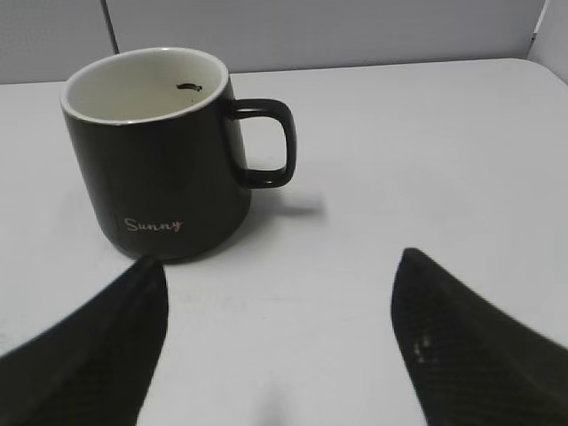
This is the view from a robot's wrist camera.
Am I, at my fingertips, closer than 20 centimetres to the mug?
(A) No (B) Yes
(B) Yes

